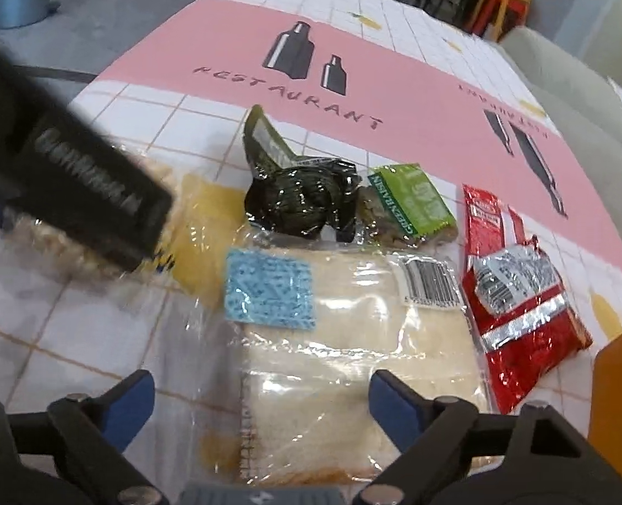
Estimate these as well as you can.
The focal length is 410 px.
Q1. closer one? the spot at column 235, row 23 / the dark green shiny crumpled packet at pixel column 299, row 197
A1. the dark green shiny crumpled packet at pixel column 299, row 197

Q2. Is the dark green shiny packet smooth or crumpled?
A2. Crumpled

Q3. Would the blue label at pixel column 271, row 288 be more than 9cm from the camera in this shot? Return a boolean.
A3. true

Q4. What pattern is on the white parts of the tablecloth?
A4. A grid of thin brownish lines

Q5. am i right that the spot at column 504, row 195 is further from camera than the small green packet at pixel column 411, row 201
Return a boolean.
A5. true

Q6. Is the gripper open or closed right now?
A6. The gripper is open, with its two blue-padded fingers spread apart.

Q7. Judging from the image, how far is the small green packet at pixel column 411, row 201 from the dark green shiny crumpled packet at pixel column 299, row 197?
A7. around 7.4cm

